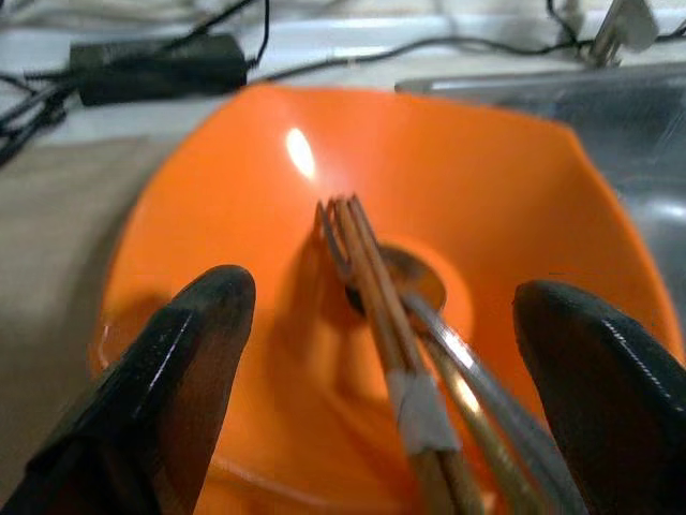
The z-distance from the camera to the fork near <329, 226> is 209 millimeters.
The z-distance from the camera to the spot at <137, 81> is 335 millimeters.
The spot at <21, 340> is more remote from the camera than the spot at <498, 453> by 78 millimeters.
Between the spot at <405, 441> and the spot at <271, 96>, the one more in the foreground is the spot at <405, 441>.
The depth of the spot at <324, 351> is 186 millimeters.
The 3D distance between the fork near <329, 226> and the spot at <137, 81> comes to 235 millimeters.
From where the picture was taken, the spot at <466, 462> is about 101 millimeters away.
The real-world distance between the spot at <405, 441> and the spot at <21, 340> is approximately 176 millimeters.
